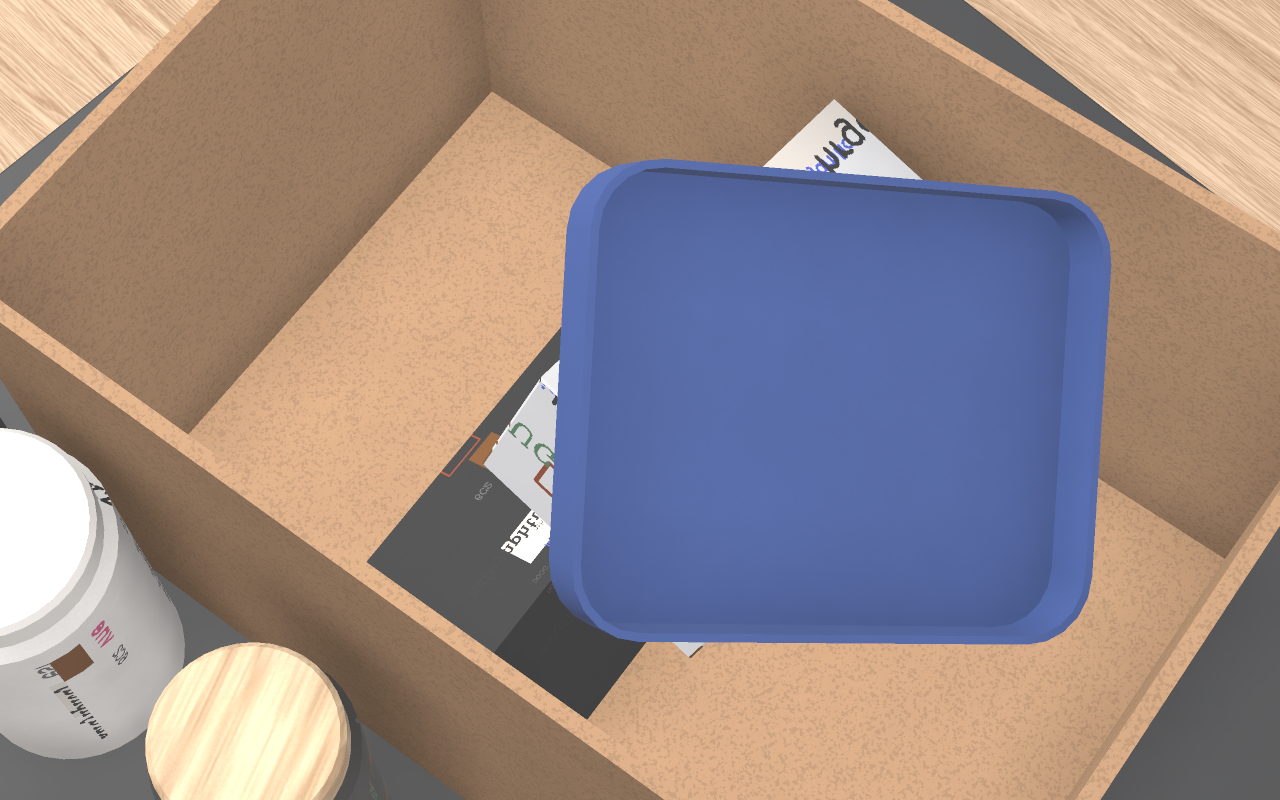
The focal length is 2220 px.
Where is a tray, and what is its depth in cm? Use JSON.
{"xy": [827, 407], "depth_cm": 68.6}
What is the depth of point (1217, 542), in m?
0.874
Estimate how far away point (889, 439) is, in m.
0.693
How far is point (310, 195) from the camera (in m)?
0.875
